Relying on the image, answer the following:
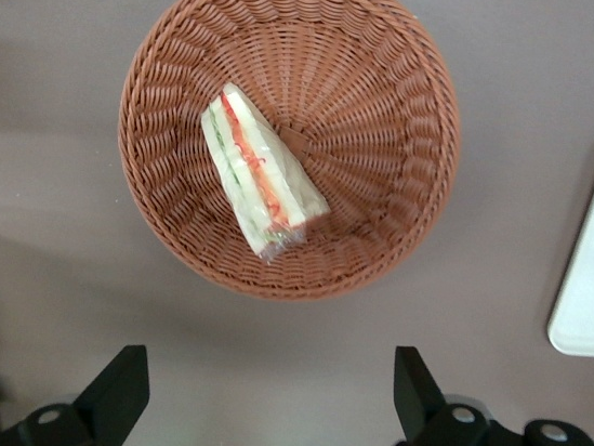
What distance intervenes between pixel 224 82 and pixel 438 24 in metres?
0.199

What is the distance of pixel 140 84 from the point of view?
34.6cm

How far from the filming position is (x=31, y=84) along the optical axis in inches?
15.83

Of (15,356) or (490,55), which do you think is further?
(15,356)

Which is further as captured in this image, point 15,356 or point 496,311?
point 15,356

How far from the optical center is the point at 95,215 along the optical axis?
451 millimetres

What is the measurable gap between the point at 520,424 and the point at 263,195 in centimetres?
47.8

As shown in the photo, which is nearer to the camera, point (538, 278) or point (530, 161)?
point (530, 161)

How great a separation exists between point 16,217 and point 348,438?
48.5cm

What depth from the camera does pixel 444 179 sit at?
0.364 meters

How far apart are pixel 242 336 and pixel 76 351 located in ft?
0.686

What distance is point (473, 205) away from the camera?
1.410 feet

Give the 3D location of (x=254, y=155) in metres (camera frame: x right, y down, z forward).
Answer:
(-0.033, -0.054, 0.334)

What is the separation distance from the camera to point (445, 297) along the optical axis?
472mm

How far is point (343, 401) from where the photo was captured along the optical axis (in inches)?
21.05

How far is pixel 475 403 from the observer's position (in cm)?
52.8

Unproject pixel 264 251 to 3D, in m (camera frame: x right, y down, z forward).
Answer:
(-0.024, 0.021, 0.314)

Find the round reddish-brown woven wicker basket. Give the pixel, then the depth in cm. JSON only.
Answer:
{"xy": [390, 81], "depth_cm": 37.8}
